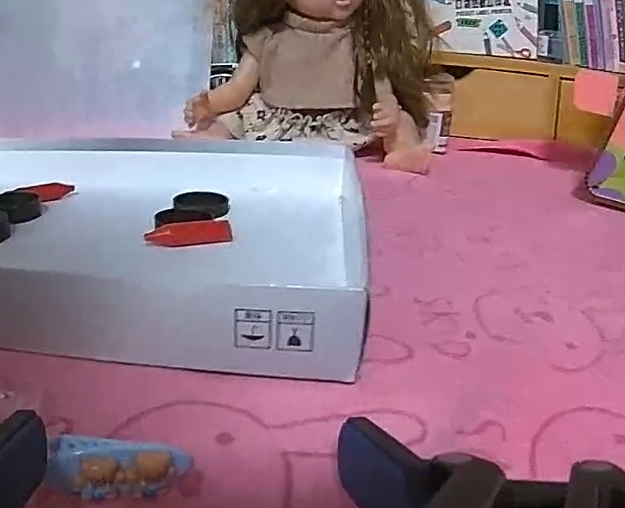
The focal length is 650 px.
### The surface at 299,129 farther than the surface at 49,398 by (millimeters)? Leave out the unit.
367

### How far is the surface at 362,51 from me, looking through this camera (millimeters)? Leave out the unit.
533

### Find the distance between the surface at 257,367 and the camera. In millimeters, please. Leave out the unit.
219

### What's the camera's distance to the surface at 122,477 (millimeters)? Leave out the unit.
160

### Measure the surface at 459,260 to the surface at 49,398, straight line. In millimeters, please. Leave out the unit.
225

